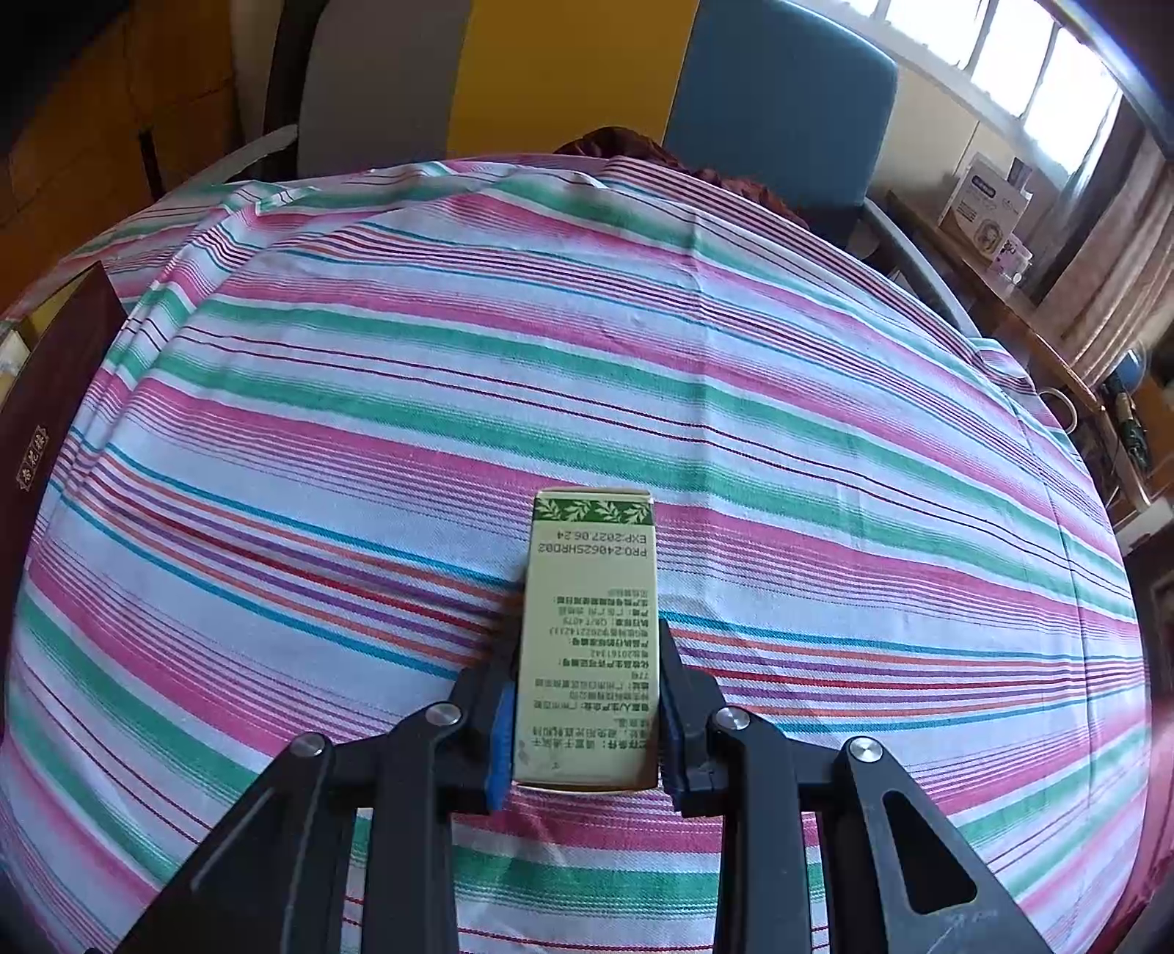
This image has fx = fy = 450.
In this image, is the green cardboard box narrower than 1.2 centimeters?
(A) Yes
(B) No

(B) No

Say the depth of the green cardboard box.
(A) 6.6 centimeters
(B) 9.6 centimeters

(B) 9.6 centimeters

